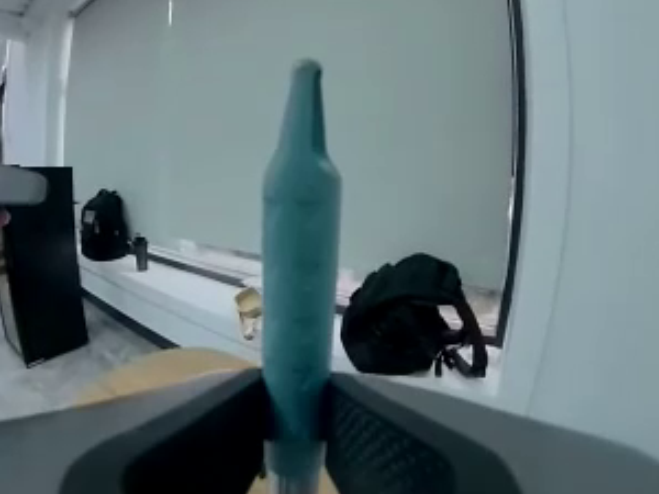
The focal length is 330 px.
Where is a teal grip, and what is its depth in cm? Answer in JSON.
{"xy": [299, 183], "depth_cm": 9.5}
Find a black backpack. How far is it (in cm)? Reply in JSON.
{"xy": [104, 238], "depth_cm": 210.9}
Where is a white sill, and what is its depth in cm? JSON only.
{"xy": [187, 308], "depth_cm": 153.2}
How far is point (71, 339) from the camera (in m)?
1.629
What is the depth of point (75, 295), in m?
1.653
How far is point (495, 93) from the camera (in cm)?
91.2
